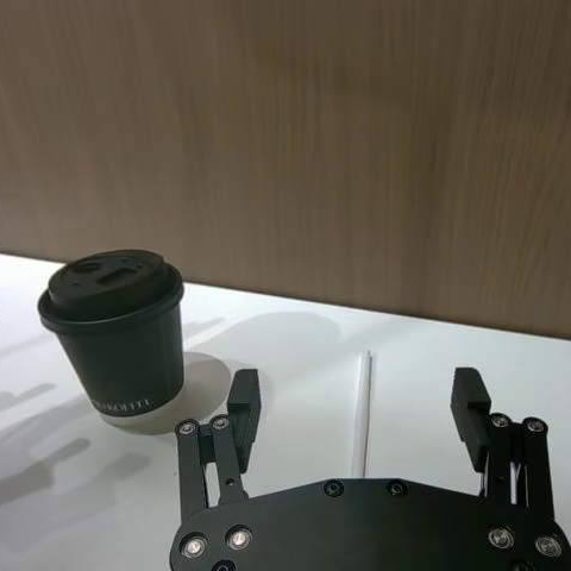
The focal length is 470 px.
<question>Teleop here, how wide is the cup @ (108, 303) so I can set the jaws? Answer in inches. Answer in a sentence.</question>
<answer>The cup @ (108, 303) has a width of 3.0in.</answer>
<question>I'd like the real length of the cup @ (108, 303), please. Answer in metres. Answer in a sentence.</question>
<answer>The object referred to as the cup @ (108, 303) is roughly 0.117m long.</answer>
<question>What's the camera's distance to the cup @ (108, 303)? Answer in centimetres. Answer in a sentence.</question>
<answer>Relative to the camera, the cup @ (108, 303) sits at a depth of 27.4cm.</answer>
